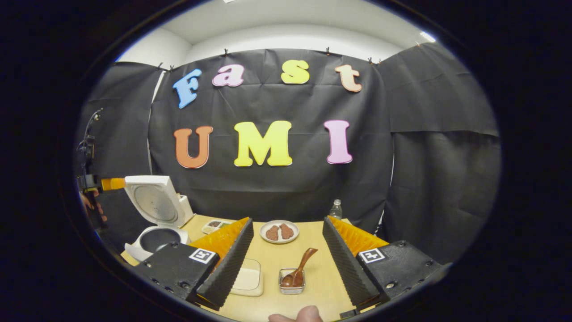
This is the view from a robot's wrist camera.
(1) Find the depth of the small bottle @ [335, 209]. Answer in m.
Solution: Approximately 0.595 metres.
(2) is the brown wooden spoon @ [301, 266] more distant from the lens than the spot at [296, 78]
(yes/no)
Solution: No.
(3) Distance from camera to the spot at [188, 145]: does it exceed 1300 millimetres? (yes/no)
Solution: No.
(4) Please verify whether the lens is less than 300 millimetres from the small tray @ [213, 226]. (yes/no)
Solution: No.
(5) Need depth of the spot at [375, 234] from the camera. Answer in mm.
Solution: Approximately 901 millimetres.
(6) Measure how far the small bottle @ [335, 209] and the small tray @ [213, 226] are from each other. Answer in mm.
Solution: Approximately 668 millimetres.
